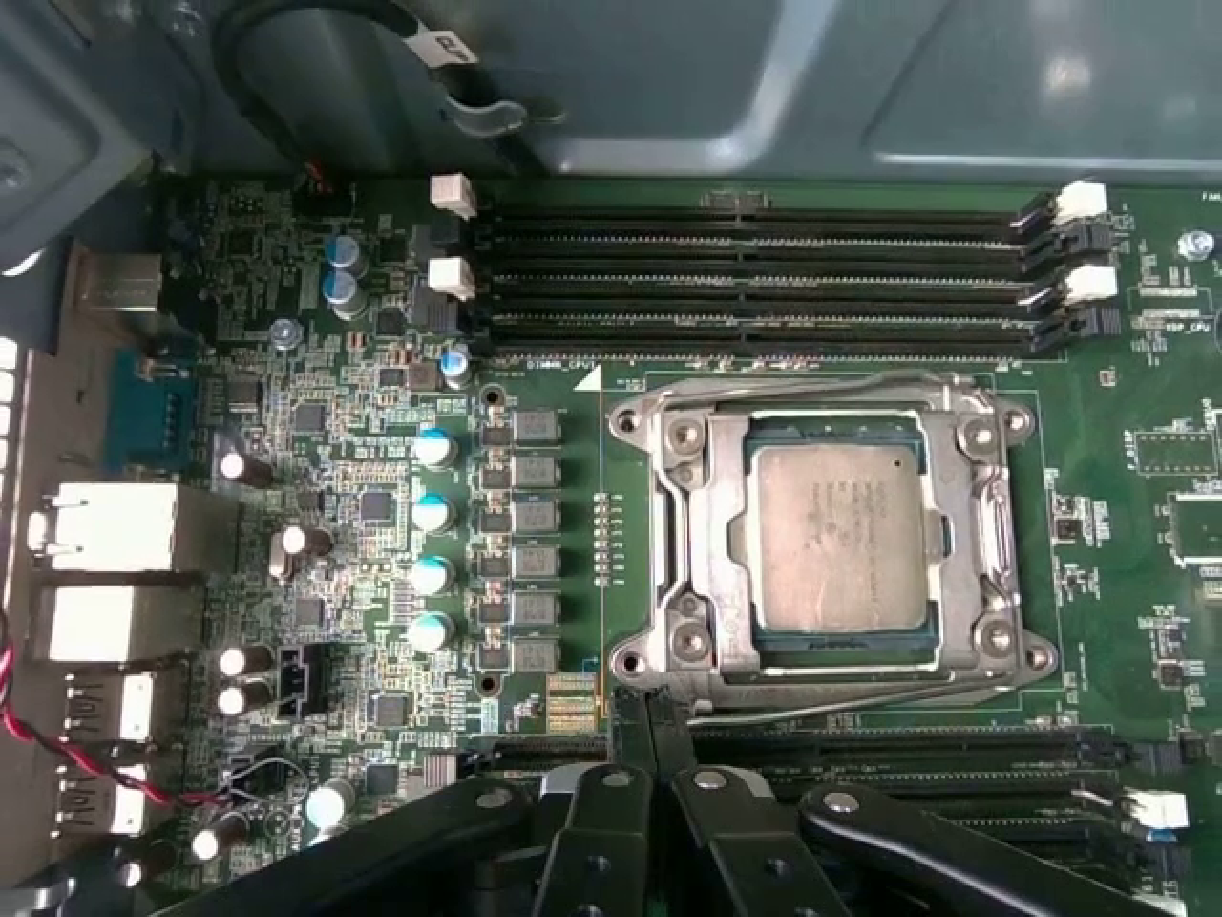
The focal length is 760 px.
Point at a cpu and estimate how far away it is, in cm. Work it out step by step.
Position in the image: (844, 545)
Edges: (835, 444), (835, 631)
Size in pixels = 631 - 444 = 187 px
Physical size: about 4.3 cm
Depth = focal length * physical size / size in pixels = 760 * 4.3 / 187 = 17.5 cm
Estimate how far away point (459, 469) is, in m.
0.18
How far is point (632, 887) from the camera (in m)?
0.08
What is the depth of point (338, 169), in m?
0.19
